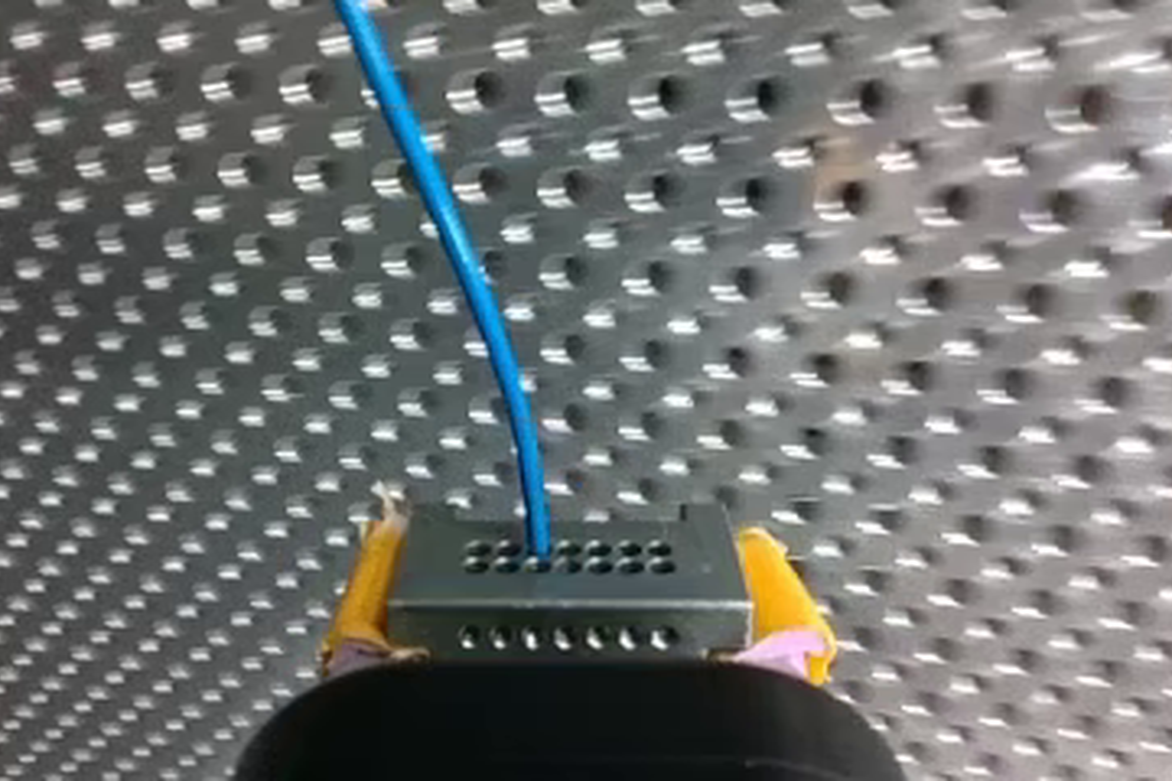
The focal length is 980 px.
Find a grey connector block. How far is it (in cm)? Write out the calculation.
Location: (633, 593)
Endpoints: (395, 580), (743, 580)
Span in the image = 743 − 395 = 348 px
Real span ≈ 3.9 cm
Distance = focal length × real span / span in the image = 980 × 3.9 / 348 = 11.0 cm
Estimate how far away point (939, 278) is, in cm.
20.9
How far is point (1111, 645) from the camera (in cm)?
24.7
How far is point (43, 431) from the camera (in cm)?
30.0
